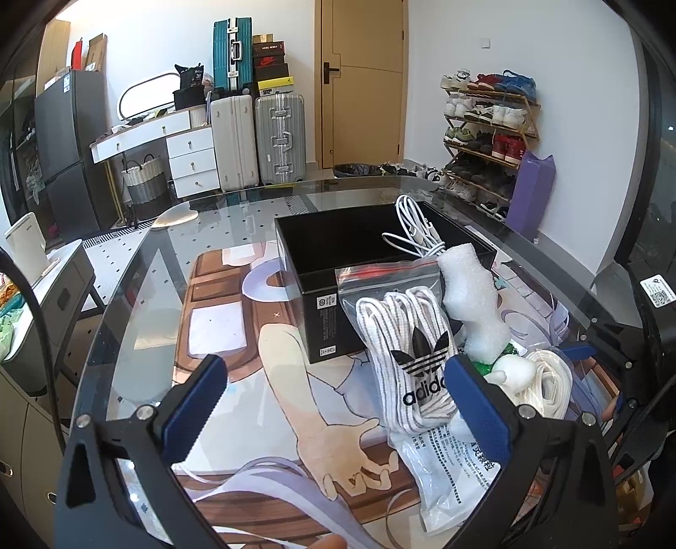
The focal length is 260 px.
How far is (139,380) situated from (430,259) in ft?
0.864

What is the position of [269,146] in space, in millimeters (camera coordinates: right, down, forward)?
(-473, -947, 1613)

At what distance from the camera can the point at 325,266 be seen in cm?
29.0

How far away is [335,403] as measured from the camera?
17.2 cm

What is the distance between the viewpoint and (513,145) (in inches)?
41.87

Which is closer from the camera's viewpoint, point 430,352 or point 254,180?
point 430,352

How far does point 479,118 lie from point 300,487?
176.6 cm

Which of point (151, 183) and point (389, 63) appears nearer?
point (151, 183)

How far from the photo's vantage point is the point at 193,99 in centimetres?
126.4

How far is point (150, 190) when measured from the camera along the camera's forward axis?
1.480m

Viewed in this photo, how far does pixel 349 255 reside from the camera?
0.290m

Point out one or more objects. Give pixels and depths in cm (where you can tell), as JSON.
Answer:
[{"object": "black open box", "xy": [338, 241], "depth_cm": 27.6}, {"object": "white cable", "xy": [412, 230]}]

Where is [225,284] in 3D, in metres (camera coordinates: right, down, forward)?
(-0.127, 0.004, 0.277)

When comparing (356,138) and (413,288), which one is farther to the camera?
(356,138)

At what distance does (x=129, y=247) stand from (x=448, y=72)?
2.718m

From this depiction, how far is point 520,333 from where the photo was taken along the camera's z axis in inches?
8.59

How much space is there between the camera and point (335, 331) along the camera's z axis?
0.181 meters

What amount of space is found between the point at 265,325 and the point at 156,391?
12.1 cm
